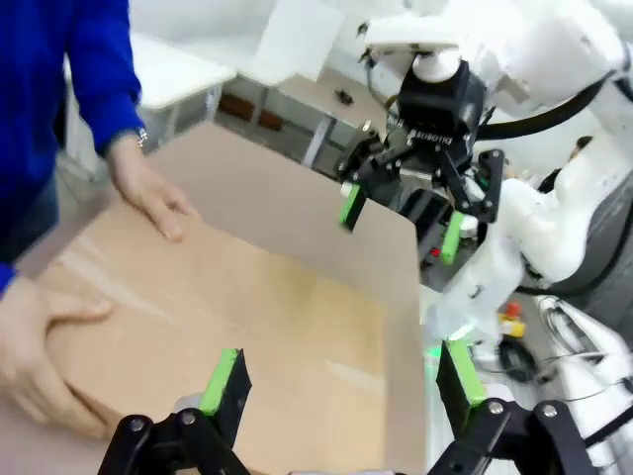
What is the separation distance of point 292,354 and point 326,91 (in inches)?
69.64

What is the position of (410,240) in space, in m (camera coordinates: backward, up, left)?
(-0.796, 0.004, -0.215)

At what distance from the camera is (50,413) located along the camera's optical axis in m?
0.206

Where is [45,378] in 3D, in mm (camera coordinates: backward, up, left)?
(-200, -101, 202)

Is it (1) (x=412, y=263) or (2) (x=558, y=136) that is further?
(2) (x=558, y=136)

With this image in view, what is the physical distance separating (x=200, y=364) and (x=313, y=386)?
0.103 meters

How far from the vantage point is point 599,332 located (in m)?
0.936

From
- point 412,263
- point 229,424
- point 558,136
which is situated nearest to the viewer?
point 229,424

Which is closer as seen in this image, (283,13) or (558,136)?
(283,13)

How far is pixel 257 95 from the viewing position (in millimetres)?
2757

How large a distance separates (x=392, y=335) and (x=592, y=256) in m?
3.045

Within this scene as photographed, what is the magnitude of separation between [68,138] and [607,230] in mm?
3987

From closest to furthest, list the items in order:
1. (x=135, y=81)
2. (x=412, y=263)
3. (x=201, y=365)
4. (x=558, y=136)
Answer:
1. (x=201, y=365)
2. (x=135, y=81)
3. (x=412, y=263)
4. (x=558, y=136)

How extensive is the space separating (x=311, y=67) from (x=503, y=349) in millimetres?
1655

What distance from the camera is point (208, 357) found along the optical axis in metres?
0.291

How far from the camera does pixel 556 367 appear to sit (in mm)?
764

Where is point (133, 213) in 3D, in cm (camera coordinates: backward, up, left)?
(-38.2, 3.5, 21.4)

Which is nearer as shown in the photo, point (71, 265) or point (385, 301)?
point (71, 265)

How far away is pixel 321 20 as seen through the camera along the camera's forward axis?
5.331 ft

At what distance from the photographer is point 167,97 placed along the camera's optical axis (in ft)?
2.783

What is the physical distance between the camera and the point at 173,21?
66.58 inches

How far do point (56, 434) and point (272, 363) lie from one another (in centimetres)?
23.8

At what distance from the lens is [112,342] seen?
0.857ft
